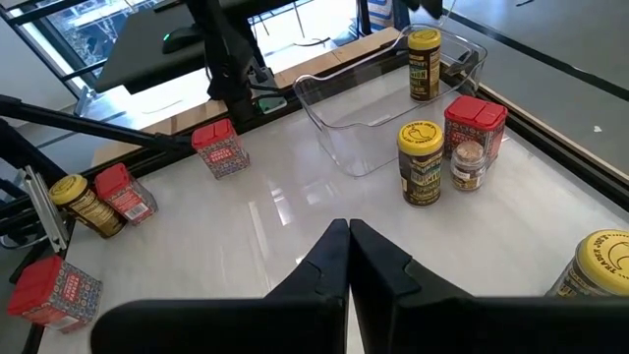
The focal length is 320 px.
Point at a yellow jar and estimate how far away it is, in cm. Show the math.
Pixel: (421, 161)
Opposite edges: (399, 163), (440, 163)
Apparent size = 440 − 399 = 41 px
Real size ≈ 4.7 cm
Depth = focal length × real size ÷ apparent size = 320 × 4.7 ÷ 41 = 36.7 cm
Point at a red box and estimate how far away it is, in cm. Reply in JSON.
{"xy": [473, 124], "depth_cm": 38.9}
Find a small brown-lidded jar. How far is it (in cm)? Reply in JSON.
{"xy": [468, 164], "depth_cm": 38.7}
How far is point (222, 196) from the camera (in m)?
0.527
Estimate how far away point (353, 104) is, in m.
0.610
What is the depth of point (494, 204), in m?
0.398
